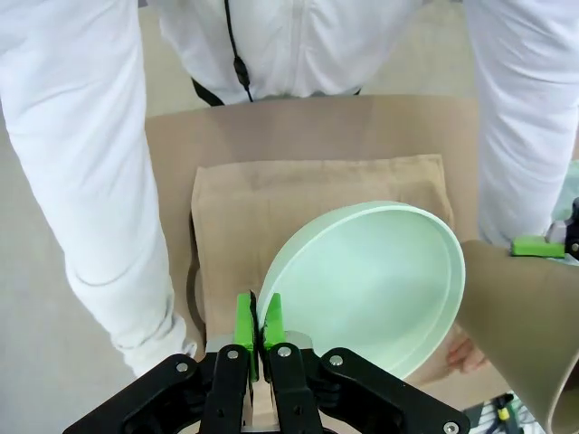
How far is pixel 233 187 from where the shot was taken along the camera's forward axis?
50.3cm

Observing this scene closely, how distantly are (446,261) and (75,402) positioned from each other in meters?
1.891

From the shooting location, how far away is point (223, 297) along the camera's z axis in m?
0.489

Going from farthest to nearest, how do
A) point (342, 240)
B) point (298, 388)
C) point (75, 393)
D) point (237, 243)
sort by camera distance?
1. point (75, 393)
2. point (237, 243)
3. point (342, 240)
4. point (298, 388)

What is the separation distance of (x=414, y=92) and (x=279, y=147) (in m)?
1.255

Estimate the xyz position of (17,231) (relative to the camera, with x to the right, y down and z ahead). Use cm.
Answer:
(-139.9, 4.2, 133.6)

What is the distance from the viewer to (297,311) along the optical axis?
172 millimetres

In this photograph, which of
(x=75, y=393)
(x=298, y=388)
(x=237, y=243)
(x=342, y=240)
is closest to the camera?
(x=298, y=388)

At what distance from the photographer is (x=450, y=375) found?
19.68 inches

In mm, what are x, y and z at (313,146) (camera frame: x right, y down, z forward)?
(49, -123, 509)

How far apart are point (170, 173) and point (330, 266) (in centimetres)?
40.5

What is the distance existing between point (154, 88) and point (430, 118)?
1303mm

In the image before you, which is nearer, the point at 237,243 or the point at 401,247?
the point at 401,247

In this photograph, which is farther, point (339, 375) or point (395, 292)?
point (395, 292)

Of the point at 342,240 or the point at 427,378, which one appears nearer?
the point at 342,240

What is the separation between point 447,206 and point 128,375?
1.514 m

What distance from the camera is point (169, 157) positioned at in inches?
19.82

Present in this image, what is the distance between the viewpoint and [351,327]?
184 mm

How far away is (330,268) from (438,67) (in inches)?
67.96

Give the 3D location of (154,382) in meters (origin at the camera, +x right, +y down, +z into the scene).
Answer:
(-0.041, 0.050, 0.091)

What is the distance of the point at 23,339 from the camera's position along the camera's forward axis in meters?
1.310

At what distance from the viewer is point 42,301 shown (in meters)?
1.328

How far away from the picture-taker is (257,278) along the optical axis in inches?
19.33
